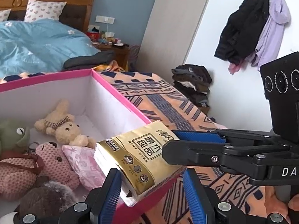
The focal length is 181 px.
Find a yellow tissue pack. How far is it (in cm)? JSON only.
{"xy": [136, 159], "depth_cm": 13.1}
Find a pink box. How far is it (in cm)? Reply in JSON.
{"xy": [112, 88], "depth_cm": 27.6}
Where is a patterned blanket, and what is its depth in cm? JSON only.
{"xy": [173, 108], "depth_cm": 50.7}
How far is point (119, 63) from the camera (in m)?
2.070
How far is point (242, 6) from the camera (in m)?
1.106
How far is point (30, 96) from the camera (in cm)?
24.1
